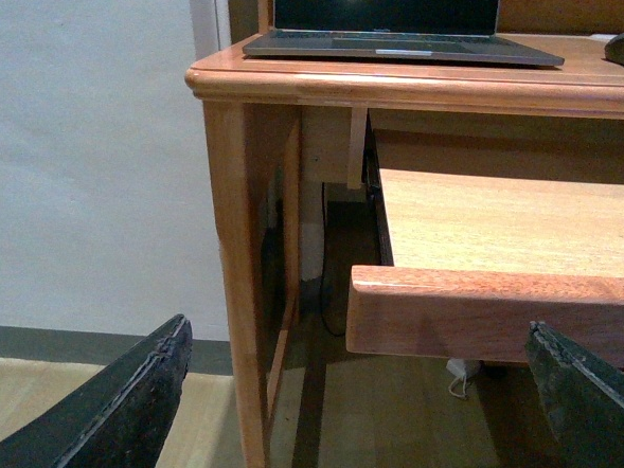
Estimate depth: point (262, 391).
~572 mm
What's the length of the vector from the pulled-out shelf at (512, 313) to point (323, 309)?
~935 mm
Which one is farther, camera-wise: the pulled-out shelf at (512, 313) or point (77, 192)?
Point (77, 192)
